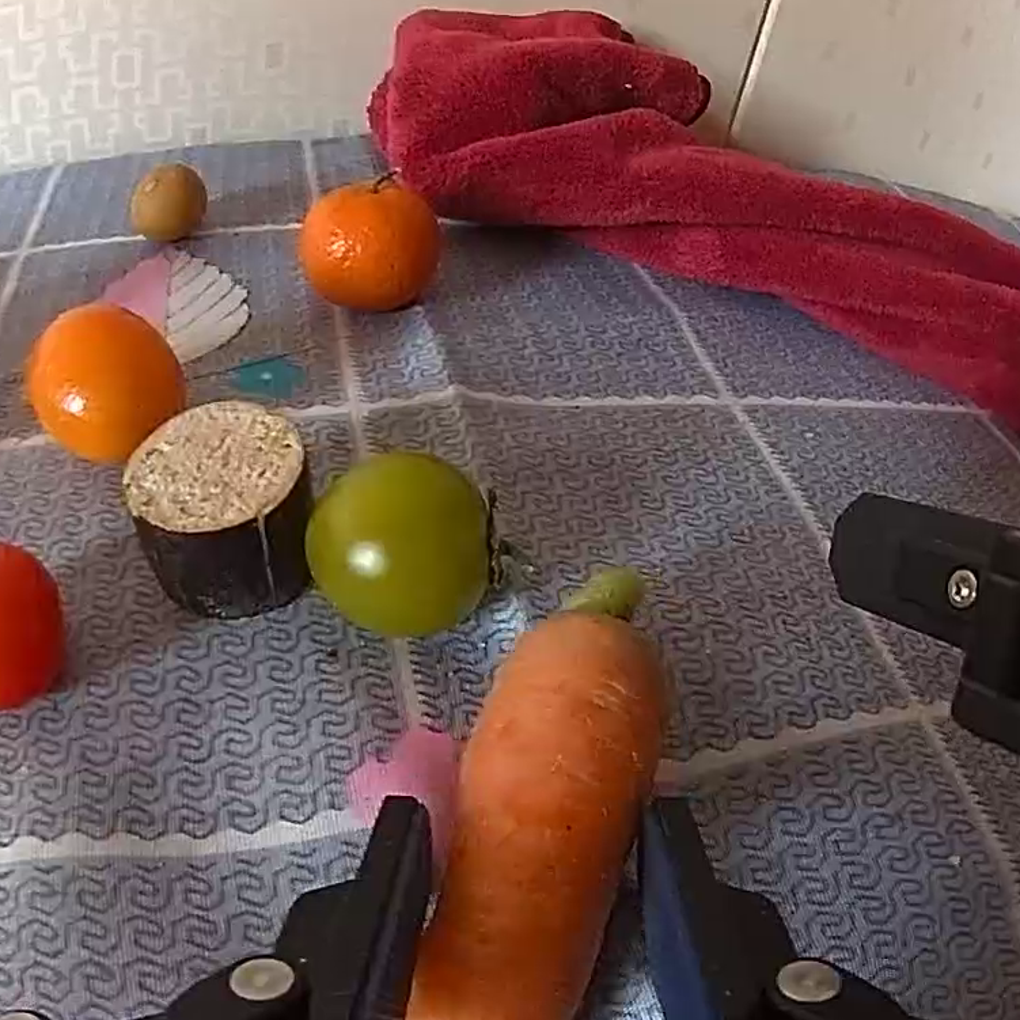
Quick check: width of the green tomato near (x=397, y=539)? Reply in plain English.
Approximately 0.031 metres.
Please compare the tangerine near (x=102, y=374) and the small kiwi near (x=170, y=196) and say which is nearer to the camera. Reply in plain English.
The tangerine.
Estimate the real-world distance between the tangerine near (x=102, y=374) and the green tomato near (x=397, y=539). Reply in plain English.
My estimate is 0.078 metres.
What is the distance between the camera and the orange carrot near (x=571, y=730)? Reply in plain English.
It's about 0.110 metres away.
